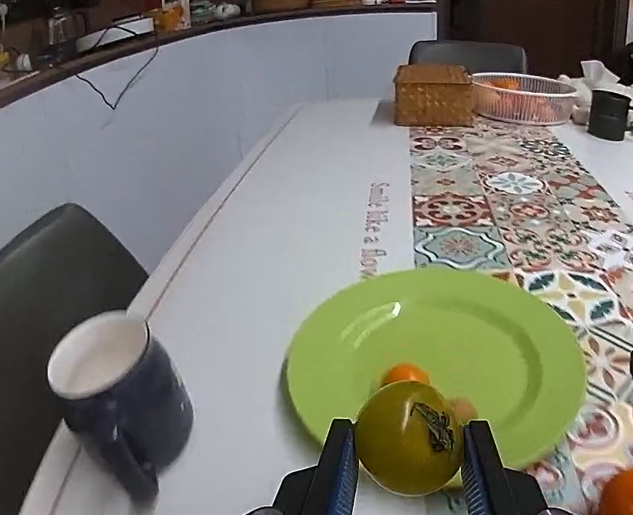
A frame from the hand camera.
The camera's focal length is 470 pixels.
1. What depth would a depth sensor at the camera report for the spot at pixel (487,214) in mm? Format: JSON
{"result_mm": 543}
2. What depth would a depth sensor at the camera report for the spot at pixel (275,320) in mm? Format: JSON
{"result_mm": 416}
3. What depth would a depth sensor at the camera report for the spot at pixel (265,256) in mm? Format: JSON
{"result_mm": 518}
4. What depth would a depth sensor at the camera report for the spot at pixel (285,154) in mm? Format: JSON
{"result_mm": 824}
